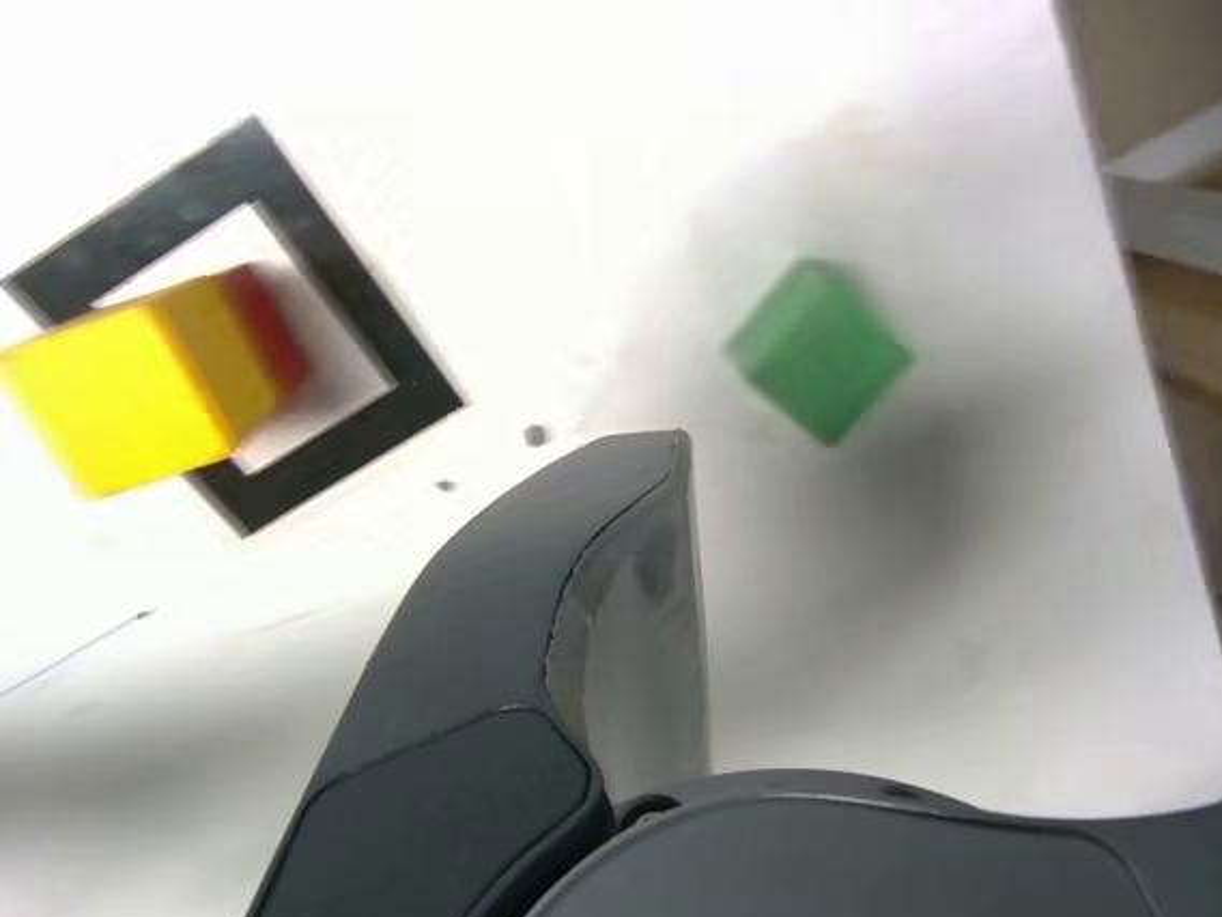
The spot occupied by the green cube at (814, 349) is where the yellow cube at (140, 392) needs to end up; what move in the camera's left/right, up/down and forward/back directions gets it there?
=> Right: 171 millimeters, up: 22 millimeters, forward: 60 millimeters.
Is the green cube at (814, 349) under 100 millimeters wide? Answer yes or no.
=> Yes.
